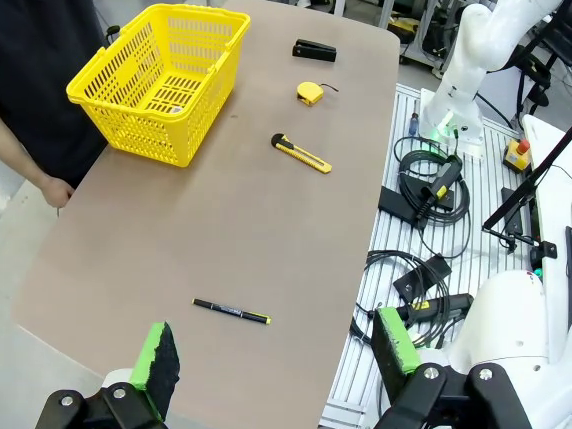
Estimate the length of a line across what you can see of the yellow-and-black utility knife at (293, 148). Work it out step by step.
True size ≈ 14.3 cm
Edge pixels: (272, 137), (331, 169)
Size in pixels = √((331 − 272)² + (169 − 137)²) = 67 px
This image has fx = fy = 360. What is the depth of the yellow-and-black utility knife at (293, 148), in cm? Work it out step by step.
Distance from the camera = focal length × true size / size in pixels = 360 × 14.3 / 67 = 76.8 cm
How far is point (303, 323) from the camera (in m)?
0.582
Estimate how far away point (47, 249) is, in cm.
63.8
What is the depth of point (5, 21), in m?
0.515
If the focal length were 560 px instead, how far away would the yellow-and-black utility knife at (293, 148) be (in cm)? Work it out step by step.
Distance from the camera = focal length × true size / size in pixels = 560 × 14.3 / 67 = 119.5 cm
